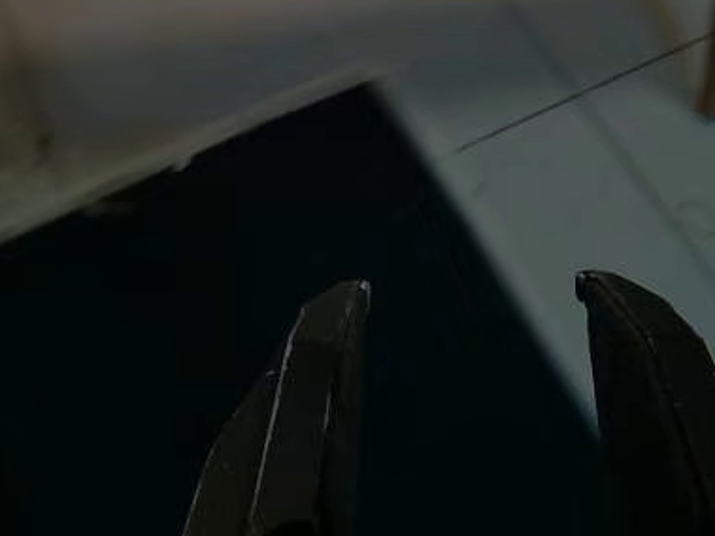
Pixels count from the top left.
The camera is separated from the surface at (536, 285) by 82.0 centimetres.
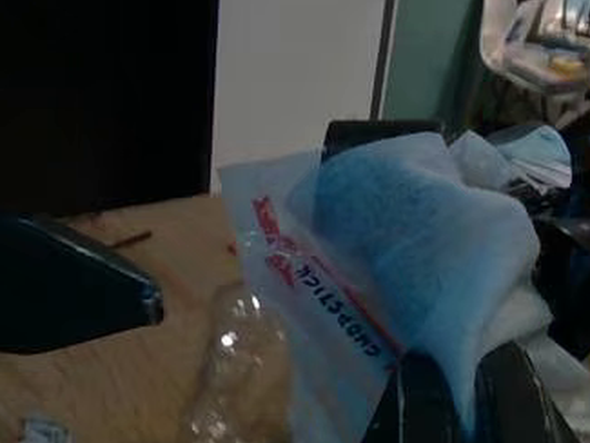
The camera is separated from the surface at (320, 175) by 13.6 centimetres.
